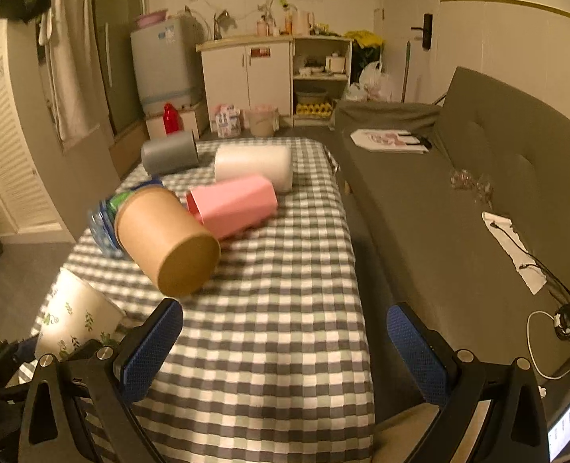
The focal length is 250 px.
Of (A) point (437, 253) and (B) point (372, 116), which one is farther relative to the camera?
(B) point (372, 116)

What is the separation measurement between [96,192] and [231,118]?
1.152 m

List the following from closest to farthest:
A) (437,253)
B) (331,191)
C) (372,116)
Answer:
(331,191), (437,253), (372,116)

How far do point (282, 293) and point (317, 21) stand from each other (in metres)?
2.383

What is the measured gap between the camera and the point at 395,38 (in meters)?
1.326

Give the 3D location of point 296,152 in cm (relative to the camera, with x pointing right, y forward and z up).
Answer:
(2.2, 45.5, 15.2)

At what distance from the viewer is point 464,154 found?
77.9 cm

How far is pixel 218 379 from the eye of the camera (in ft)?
0.548

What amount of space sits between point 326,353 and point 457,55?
56.88 inches

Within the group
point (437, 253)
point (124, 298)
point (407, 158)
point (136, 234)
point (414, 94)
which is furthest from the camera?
point (414, 94)

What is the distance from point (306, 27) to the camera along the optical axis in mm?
1479

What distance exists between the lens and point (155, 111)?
5.440ft

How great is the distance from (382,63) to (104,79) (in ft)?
7.076

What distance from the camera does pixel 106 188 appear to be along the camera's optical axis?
127.3 centimetres

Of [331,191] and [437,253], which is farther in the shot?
[437,253]

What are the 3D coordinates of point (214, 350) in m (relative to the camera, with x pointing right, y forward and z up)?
(-0.061, 0.187, -0.102)

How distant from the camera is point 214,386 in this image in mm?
162

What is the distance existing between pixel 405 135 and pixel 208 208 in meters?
1.108

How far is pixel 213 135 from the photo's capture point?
6.166 ft

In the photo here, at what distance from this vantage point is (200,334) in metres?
0.198

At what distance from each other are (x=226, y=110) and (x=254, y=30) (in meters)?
0.886

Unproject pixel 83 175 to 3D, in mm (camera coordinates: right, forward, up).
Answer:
(-1167, 1036, 319)
